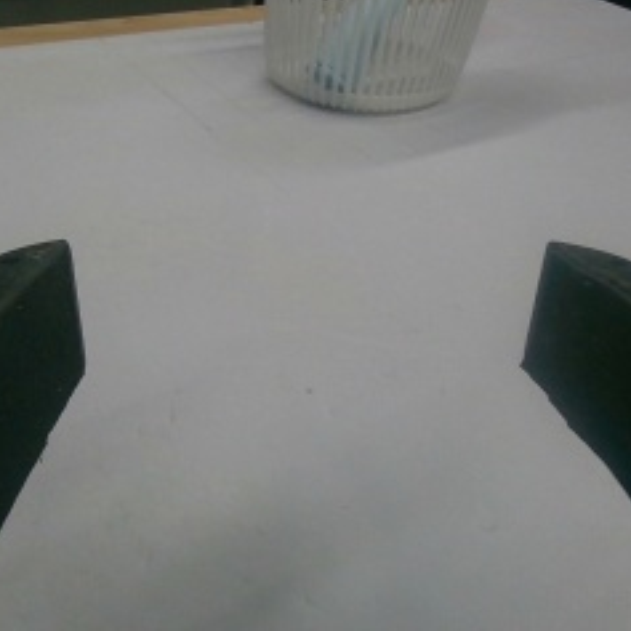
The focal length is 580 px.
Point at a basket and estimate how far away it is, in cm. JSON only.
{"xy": [374, 54], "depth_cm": 31.0}
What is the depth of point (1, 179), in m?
0.251
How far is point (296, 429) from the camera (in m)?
0.168
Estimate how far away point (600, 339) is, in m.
0.088
